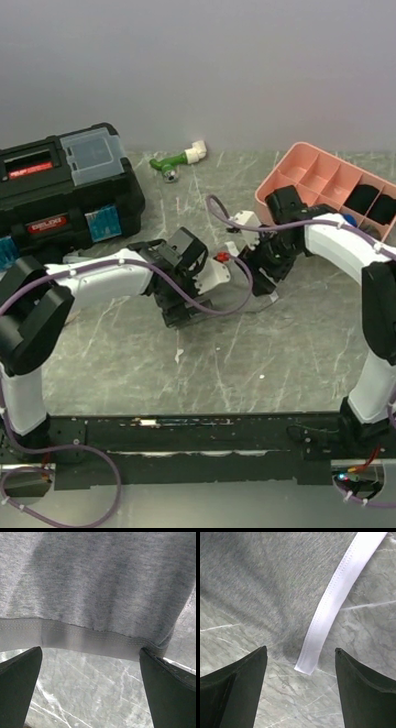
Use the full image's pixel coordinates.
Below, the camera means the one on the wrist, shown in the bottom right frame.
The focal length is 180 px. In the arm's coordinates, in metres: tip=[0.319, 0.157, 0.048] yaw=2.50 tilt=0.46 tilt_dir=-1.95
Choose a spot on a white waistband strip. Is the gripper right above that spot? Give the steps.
White waistband strip: pixel (335, 598)
Going straight down, the gripper lands at: (306, 631)
Error right in the image ≈ 0.027 m
Error up in the image ≈ 0.037 m
Image right, in the arm's axes = (cos(yaw), sin(yaw)) = (cos(2.50), sin(2.50)) = (-0.801, 0.598)
Image up, in the arm's axes = (-sin(yaw), cos(yaw)) = (-0.598, -0.801)
Move = error right · image right + error up · image up = 0.027 · (-0.801, 0.598) + 0.037 · (-0.598, -0.801) = (-0.044, -0.013) m
New position = tip + move = (0.319, 0.157) + (-0.044, -0.013) = (0.275, 0.144) m
Distance to move = √((-0.044)² + (-0.013)²) = 0.046 m
Lined up (within 0.02 m)? 0.046 ≥ 0.02, so no
